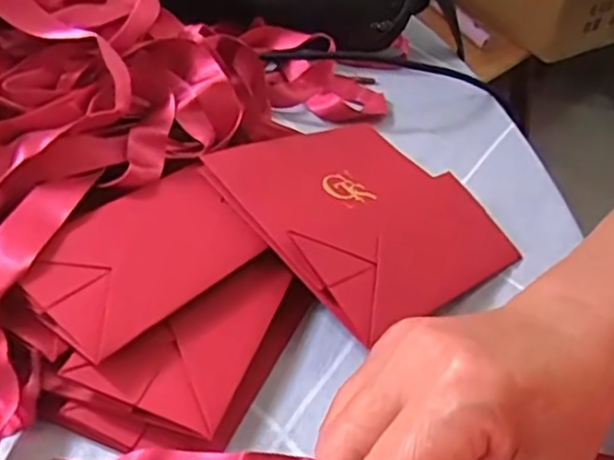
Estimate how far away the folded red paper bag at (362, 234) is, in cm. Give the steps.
Edges: (204, 159), (518, 258)
Actual size ≈ 18.8 cm
Size in the image = √((518 − 204)² + (258 − 159)²) = 329 px
Focal length ≈ 670 px
Depth = focal length × actual size ÷ size in the image = 670 × 18.8 ÷ 329 = 38.3 cm
